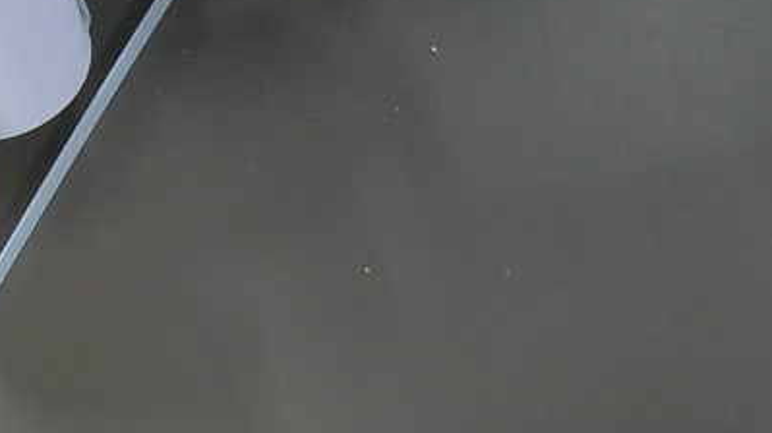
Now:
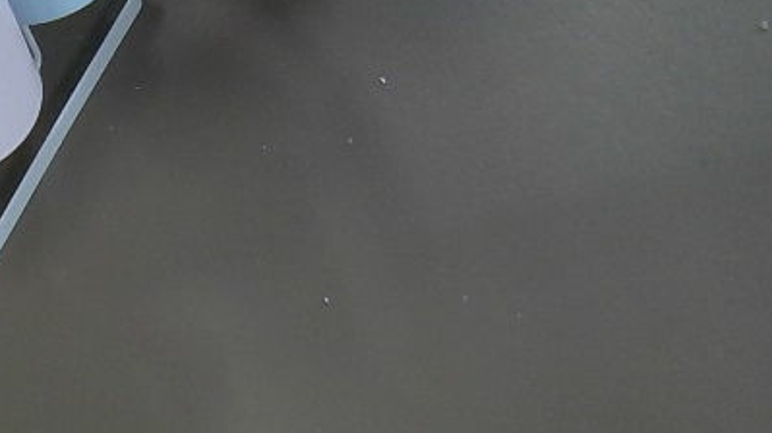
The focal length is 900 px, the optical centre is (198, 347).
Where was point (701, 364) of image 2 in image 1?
[746, 348]
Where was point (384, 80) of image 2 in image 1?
[434, 49]
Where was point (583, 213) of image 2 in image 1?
[632, 190]
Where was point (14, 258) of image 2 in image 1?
[57, 218]
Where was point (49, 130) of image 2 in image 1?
[96, 91]
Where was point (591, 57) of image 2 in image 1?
[648, 30]
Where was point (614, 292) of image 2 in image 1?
[660, 272]
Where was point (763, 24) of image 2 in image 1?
out of view
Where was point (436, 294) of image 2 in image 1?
[478, 268]
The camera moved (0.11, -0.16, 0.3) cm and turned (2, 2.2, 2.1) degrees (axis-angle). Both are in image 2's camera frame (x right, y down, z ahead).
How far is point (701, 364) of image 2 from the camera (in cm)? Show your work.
Same point in image 1: (746, 348)
Lens distortion: small
With the camera's turn undone = (746, 348) rotated by (-2, -2.2, -2.1) degrees = (700, 360)
Parallax in y = 360 − 364 = -4 px, too small to triangulate
Depth ≈ 38.0 cm
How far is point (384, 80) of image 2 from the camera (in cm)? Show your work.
Same point in image 1: (434, 49)
Lens distortion: small
With the camera's turn undone = (434, 49) rotated by (-2, -2.2, -2.1) degrees = (385, 78)
Parallax in y = 78 − 80 = -2 px, too small to triangulate
Depth ≈ 41.9 cm
